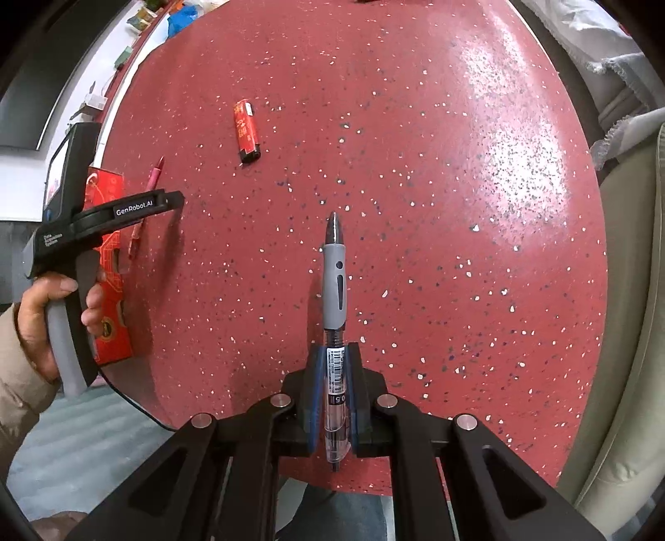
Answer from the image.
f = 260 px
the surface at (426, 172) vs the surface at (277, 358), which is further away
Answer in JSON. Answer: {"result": "surface at (277, 358)"}
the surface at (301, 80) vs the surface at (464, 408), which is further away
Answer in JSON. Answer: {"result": "surface at (301, 80)"}
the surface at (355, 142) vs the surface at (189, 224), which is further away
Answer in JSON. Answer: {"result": "surface at (189, 224)"}
